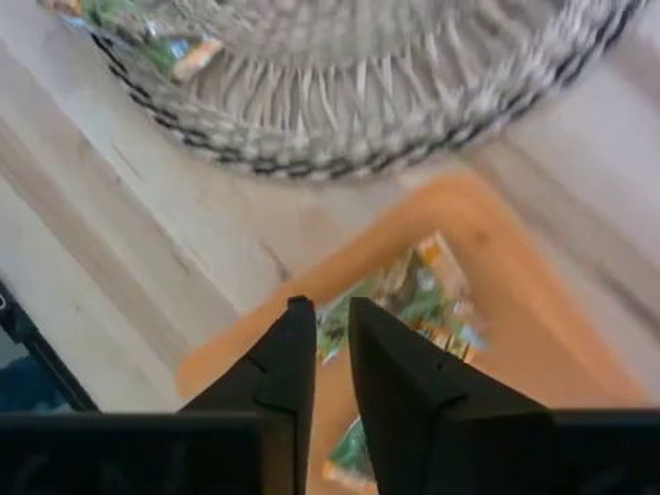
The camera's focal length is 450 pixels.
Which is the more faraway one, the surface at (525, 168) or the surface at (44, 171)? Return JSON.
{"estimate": "surface at (44, 171)"}
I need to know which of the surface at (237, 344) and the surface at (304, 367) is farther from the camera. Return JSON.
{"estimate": "surface at (237, 344)"}
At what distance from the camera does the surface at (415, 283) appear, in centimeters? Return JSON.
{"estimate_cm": 24.6}
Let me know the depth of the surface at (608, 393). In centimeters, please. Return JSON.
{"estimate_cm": 24.4}
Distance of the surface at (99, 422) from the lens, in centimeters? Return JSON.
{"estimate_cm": 3.5}
